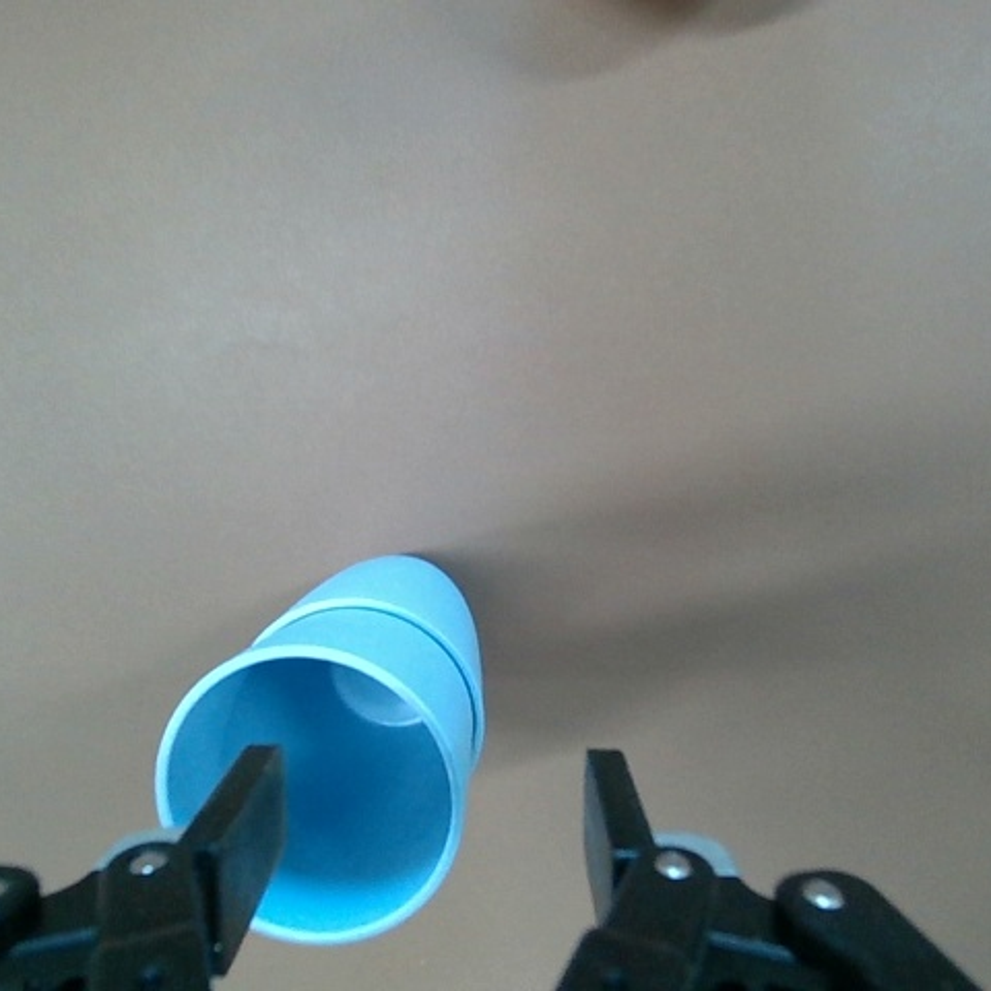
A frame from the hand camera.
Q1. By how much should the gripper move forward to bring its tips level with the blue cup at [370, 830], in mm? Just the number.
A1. 68

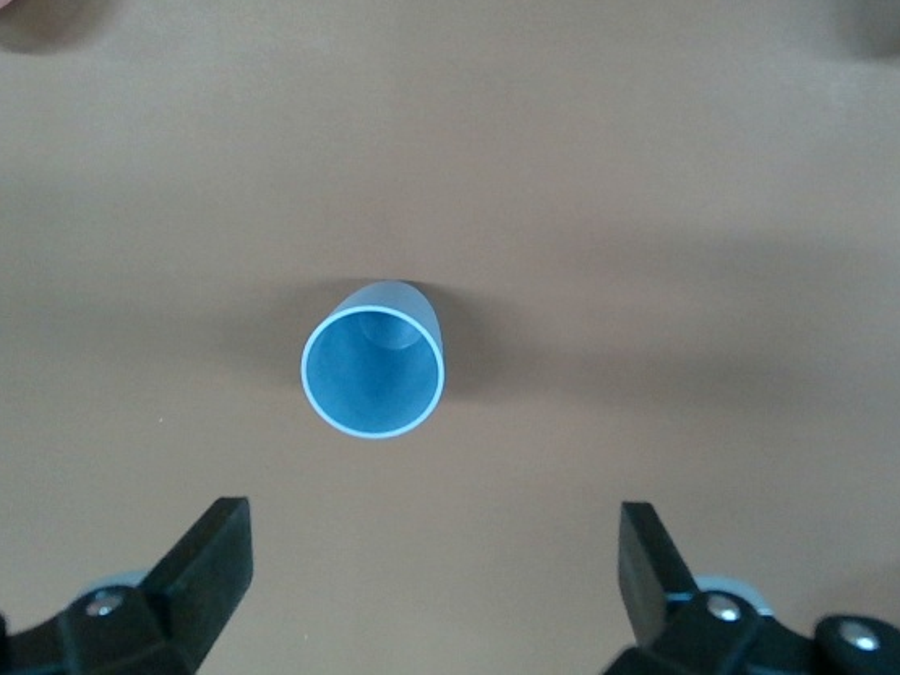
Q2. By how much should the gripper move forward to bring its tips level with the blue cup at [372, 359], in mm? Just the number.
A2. 273

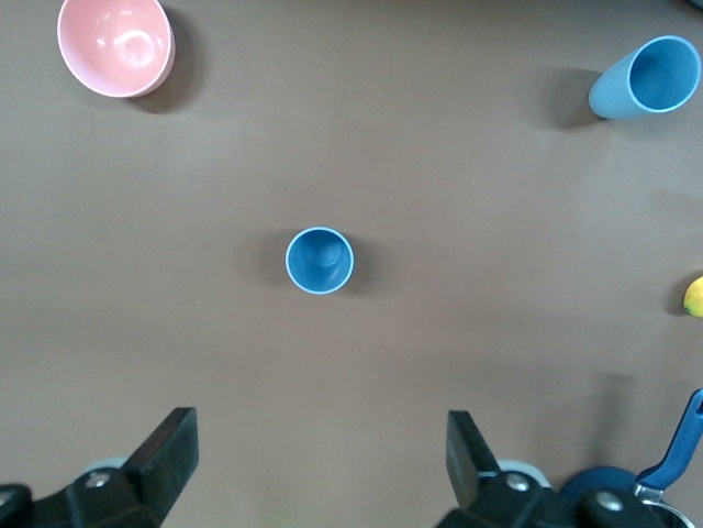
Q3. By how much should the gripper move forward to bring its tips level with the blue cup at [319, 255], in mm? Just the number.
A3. 442

